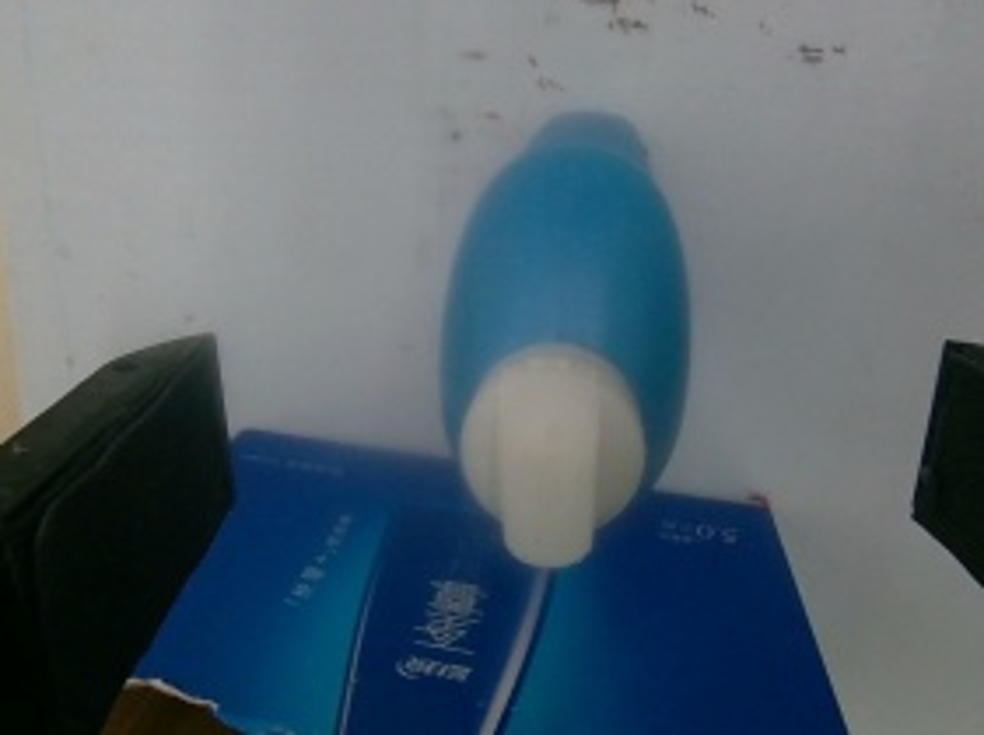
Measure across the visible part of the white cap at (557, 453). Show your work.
Actual span ≈ 3.2 cm
Edge pixels: (484, 380), (615, 511)
Span in the image = √((615 − 484)² + (511 − 380)²) = 185 px
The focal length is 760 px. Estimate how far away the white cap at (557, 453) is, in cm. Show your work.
Depth = focal length × actual span / span in the image = 760 × 3.2 / 185 = 13.1 cm
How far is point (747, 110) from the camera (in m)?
0.29
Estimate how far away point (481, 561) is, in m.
0.28
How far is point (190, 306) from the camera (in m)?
0.34
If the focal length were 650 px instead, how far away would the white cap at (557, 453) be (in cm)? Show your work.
Depth = focal length × actual span / span in the image = 650 × 3.2 / 185 = 11.2 cm
